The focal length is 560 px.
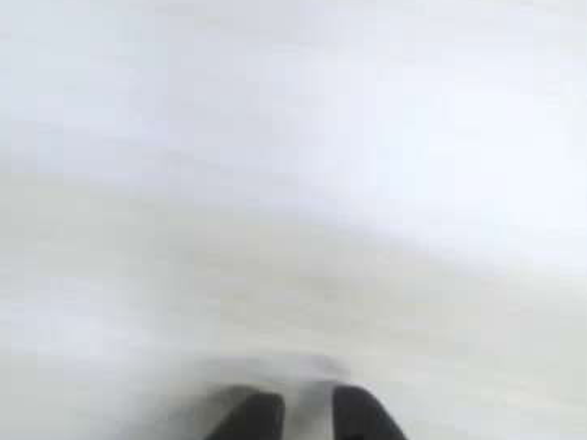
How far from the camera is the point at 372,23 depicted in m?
0.128

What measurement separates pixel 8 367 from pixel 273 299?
0.059 m

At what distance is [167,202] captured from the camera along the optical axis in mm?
121

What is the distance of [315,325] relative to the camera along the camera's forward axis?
0.411 feet

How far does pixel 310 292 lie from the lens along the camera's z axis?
0.125 m

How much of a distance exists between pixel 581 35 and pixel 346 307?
0.260ft

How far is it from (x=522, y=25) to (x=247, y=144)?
0.066 metres

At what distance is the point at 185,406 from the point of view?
0.120m

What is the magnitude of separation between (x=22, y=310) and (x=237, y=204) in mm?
52

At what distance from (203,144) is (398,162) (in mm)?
43

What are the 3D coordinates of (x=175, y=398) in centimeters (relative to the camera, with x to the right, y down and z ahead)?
(-2.6, 3.9, 12.0)

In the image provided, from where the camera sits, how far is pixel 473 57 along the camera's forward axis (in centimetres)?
13.1

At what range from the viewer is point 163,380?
120 millimetres

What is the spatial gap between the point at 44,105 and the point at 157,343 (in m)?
0.057

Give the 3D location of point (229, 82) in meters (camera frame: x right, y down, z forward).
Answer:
(-0.014, -0.030, 0.123)

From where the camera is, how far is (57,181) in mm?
117

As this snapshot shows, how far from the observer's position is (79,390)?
0.117m

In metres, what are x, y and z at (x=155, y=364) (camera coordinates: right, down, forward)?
(-0.030, 0.031, 0.120)
